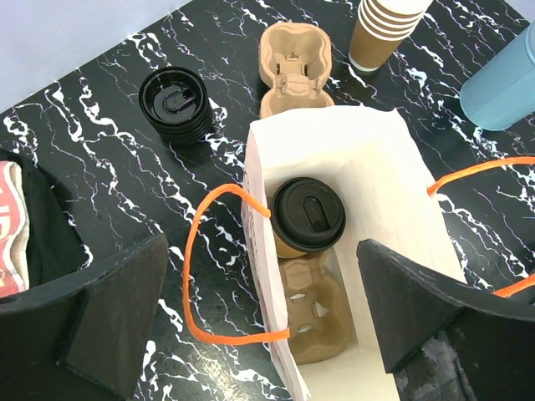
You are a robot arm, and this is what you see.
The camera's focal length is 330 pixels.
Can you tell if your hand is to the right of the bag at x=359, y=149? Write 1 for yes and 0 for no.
0
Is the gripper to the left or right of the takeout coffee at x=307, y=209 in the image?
left
